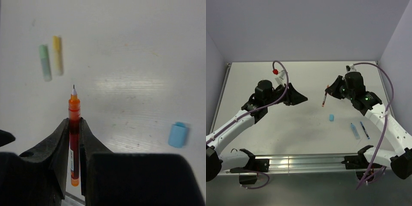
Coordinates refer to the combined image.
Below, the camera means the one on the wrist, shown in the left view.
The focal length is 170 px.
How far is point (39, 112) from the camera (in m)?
0.562
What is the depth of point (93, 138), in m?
0.099
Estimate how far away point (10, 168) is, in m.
0.033
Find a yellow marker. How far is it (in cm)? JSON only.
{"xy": [56, 49], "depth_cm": 49.8}
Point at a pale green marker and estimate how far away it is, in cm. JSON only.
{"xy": [45, 62], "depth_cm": 53.3}
